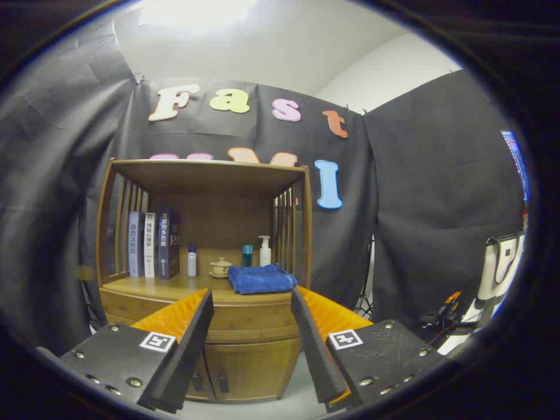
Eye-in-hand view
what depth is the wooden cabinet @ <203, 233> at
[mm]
The depth is 709 mm.
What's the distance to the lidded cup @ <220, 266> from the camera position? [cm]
About 60.0 cm from the camera.
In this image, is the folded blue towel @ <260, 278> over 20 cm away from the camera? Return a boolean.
true
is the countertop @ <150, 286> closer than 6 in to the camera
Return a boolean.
false
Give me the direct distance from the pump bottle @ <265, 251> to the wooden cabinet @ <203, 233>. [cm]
They're about 26.1 cm apart.
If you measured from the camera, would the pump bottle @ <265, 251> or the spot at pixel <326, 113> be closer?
Pretty sure it's the pump bottle @ <265, 251>.
